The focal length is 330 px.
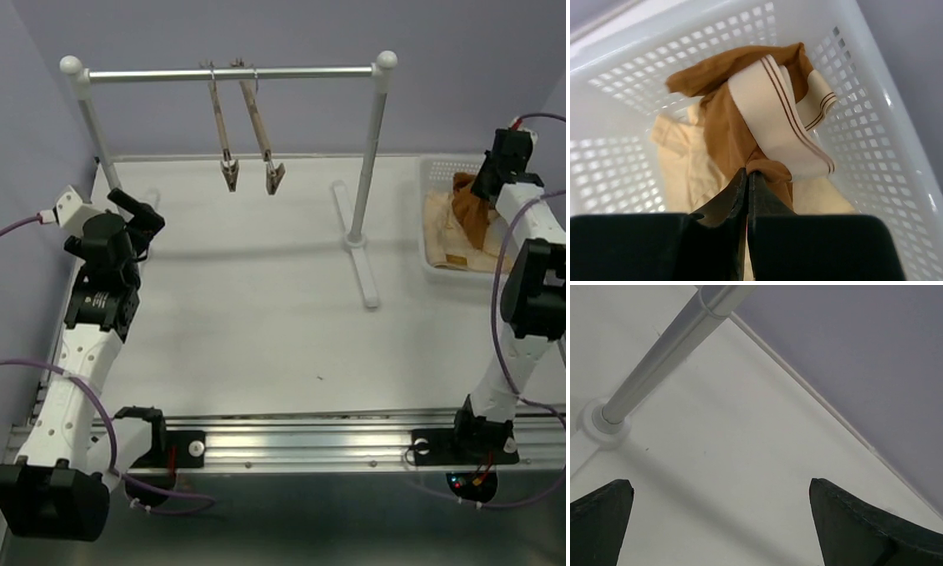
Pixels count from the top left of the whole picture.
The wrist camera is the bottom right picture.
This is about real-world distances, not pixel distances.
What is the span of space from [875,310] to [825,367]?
5.26 inches

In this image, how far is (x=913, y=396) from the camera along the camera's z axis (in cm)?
59.4

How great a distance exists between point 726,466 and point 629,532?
16.1 cm

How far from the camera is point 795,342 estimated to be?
608 millimetres

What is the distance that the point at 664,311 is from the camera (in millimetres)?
503

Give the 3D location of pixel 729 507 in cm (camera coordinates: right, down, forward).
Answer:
(-3.8, 11.3, 44.5)

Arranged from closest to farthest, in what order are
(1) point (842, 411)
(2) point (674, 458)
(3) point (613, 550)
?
(3) point (613, 550)
(2) point (674, 458)
(1) point (842, 411)

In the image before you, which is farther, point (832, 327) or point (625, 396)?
point (832, 327)

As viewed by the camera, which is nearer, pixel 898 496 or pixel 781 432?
pixel 781 432

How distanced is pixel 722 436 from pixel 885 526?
403mm

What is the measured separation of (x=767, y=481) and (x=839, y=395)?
0.25 meters

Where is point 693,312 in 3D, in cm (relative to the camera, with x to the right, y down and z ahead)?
(-3.8, -6.7, 19.6)

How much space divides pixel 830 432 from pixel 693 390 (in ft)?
0.94

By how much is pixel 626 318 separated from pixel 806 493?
38.1 cm

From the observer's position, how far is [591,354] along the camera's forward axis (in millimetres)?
404

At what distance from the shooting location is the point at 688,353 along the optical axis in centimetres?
22.9

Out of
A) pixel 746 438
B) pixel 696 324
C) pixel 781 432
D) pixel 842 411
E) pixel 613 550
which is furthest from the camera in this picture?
pixel 842 411

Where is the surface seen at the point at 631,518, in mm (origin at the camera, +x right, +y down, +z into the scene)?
(-145, 108, 363)

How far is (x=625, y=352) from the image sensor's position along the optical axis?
1.426ft

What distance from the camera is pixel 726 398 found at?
1.680 ft

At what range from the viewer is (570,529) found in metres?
0.09

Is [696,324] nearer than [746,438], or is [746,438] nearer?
[696,324]

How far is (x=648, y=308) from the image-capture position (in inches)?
19.16
